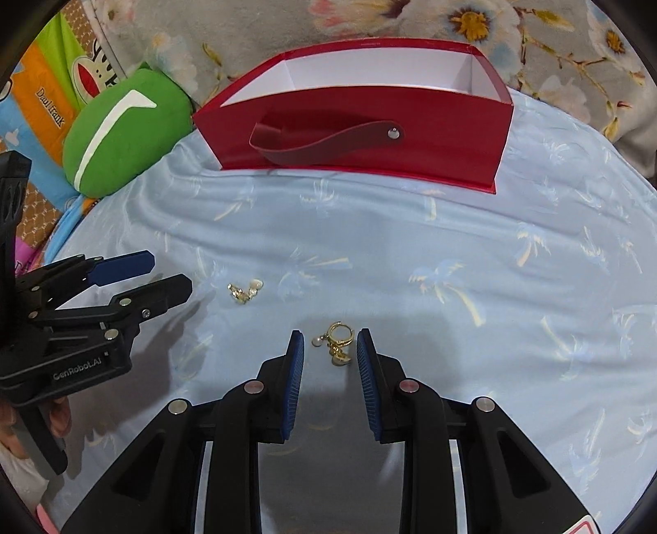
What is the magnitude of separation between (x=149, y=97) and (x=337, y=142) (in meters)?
0.520

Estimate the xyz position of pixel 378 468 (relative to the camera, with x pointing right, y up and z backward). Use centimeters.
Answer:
(2.3, -9.1, -9.3)

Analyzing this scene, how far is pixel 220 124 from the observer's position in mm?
227

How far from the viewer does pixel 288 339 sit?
0.469 ft

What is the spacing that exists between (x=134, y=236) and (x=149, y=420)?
23.6 centimetres

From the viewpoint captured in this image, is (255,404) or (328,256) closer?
(255,404)

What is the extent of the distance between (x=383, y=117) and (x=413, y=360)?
181mm

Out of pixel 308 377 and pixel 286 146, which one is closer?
pixel 308 377

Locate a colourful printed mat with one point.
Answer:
(37, 102)

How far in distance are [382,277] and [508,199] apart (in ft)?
0.500

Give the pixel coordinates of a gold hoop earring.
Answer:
(338, 338)

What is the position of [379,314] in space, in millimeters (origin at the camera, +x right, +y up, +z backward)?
(28, -22, -144)

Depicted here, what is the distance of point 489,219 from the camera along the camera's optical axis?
17.3 centimetres

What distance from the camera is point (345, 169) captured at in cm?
23.6

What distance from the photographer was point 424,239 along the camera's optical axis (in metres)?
0.171

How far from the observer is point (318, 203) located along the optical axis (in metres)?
0.212

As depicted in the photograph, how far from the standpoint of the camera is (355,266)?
0.547 feet

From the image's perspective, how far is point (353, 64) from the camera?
0.314 metres

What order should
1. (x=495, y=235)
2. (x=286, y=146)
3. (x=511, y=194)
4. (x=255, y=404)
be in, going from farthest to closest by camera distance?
(x=286, y=146), (x=511, y=194), (x=495, y=235), (x=255, y=404)
